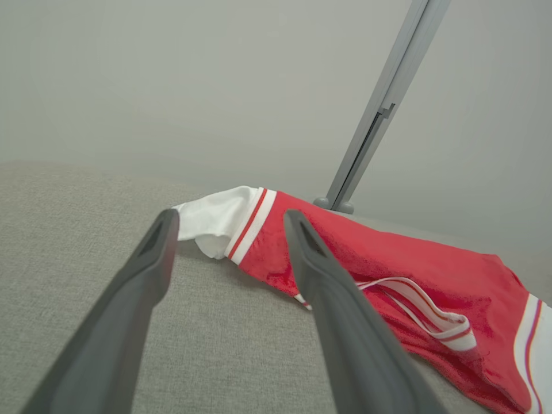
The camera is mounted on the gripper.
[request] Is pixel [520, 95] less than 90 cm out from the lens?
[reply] Yes
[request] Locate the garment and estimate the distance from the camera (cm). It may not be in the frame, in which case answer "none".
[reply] [391, 270], 26.0 cm
